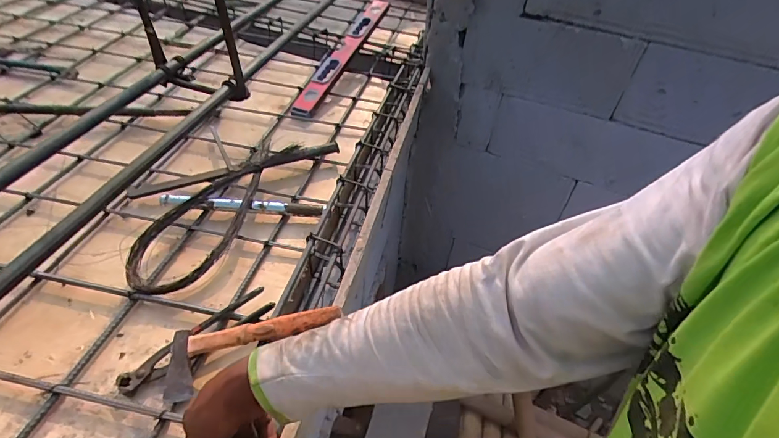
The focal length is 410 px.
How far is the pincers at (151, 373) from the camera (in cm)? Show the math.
Opposite edges: (122, 394), (271, 302)
Real span ≈ 25.9 cm
Span in pixels = sqrt((271 - 122)^2 + (394 - 302)^2) = 175 px
Distance from the camera = focal length * real span / span in pixels = 410 * 25.9 / 175 = 60.7 cm
